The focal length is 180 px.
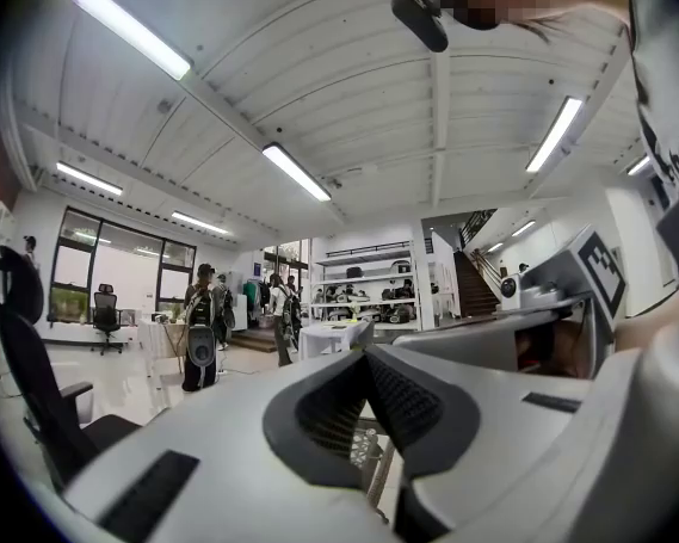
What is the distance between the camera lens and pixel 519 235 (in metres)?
3.258

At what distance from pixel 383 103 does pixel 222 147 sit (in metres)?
1.714

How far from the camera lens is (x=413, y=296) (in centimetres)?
267.4

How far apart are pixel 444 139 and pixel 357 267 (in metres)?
2.168

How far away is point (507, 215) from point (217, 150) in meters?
5.512

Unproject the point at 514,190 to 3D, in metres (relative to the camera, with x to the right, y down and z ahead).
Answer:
(3.173, -1.456, 2.225)

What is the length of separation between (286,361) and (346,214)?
267.7cm

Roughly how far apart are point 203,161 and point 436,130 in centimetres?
261.7

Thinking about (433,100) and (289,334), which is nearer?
(433,100)

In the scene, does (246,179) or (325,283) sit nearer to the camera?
(246,179)

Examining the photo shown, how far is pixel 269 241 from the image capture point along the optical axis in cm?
416.2

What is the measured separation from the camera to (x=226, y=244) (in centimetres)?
424.0

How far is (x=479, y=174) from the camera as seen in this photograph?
2.020 meters

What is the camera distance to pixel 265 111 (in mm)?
1223

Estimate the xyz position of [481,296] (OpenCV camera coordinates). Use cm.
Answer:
(413.7, 79.6, 438.7)

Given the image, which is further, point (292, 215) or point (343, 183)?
point (292, 215)

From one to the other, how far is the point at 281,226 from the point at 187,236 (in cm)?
215.4

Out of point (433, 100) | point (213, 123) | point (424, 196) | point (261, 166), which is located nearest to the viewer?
point (433, 100)

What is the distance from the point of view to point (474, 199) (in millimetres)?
2566

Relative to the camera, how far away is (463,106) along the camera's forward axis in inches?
41.64

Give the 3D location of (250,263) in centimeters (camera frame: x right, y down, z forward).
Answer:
(-253.1, -21.6, 487.8)

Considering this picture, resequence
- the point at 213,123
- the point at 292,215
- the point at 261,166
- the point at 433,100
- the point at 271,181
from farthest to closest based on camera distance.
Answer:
the point at 292,215 > the point at 271,181 > the point at 261,166 > the point at 213,123 > the point at 433,100

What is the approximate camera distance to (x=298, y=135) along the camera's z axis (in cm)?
154.2
